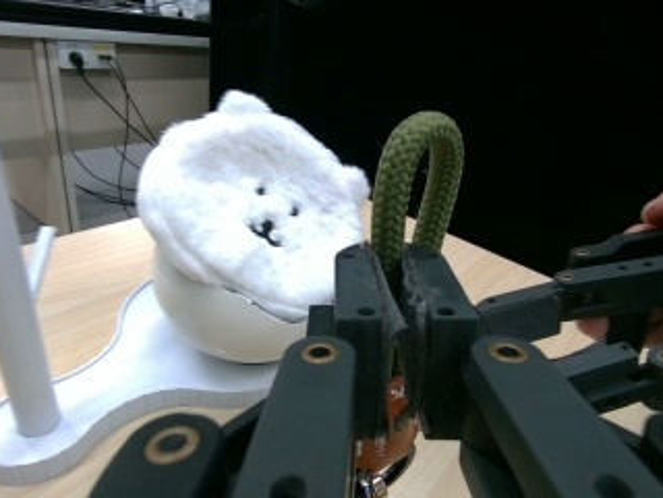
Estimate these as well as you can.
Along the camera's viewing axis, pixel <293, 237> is 0.289 m out.
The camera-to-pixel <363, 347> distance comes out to 0.079 m.
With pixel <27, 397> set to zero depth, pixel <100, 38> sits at 1.132 m.
